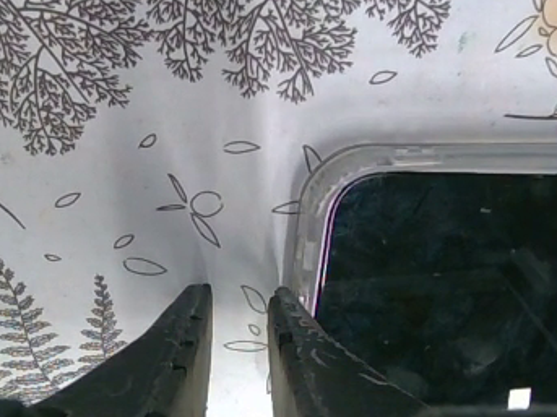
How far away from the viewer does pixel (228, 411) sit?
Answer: 17.0 cm.
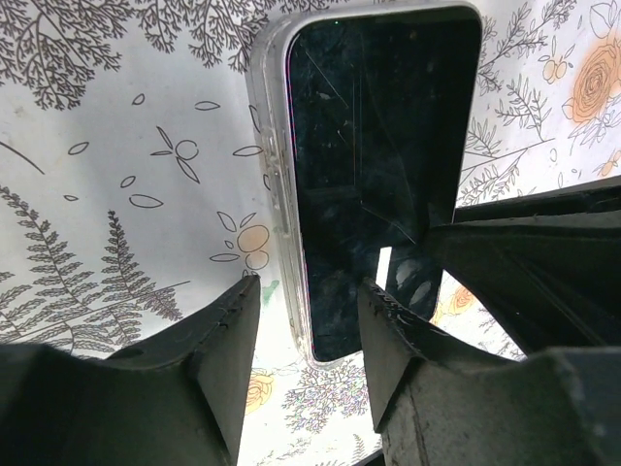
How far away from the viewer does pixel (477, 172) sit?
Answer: 19.4 cm.
